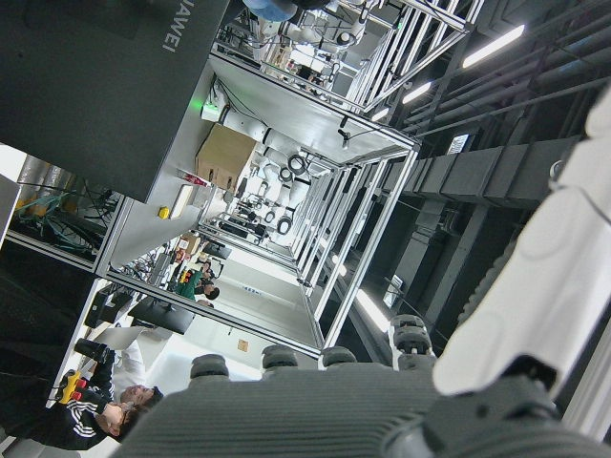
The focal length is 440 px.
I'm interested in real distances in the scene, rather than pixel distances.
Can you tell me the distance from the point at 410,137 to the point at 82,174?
6.001 feet

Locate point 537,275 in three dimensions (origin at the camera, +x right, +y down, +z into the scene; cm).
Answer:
(4.6, 0.9, 8.9)

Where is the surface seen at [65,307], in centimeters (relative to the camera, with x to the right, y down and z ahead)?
(-116.4, 36.5, 213.0)

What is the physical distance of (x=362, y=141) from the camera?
2.628 metres

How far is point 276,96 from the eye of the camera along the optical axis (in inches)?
92.50

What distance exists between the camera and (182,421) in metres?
0.096

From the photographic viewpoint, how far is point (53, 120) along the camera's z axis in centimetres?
63.7

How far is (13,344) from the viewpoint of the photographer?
7.069 ft

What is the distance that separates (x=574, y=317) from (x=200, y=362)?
17.7 centimetres

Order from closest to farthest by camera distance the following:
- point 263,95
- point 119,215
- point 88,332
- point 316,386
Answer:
1. point 316,386
2. point 119,215
3. point 88,332
4. point 263,95

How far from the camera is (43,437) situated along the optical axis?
7.125 feet

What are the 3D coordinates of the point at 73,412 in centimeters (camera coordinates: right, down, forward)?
(-115.5, 89.3, 217.8)

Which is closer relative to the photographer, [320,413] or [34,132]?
[320,413]

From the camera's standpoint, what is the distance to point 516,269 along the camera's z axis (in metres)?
0.093

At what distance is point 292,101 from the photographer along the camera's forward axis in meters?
2.320

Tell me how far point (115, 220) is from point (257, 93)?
103.4 centimetres

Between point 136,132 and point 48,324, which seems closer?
point 136,132

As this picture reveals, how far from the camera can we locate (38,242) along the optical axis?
2046 mm

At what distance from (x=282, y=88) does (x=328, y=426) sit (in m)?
2.164

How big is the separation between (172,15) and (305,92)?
1.577m

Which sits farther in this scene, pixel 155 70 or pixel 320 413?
pixel 155 70

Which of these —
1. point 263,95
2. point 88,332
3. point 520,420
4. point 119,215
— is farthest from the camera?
point 263,95

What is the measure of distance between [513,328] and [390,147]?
2464 mm
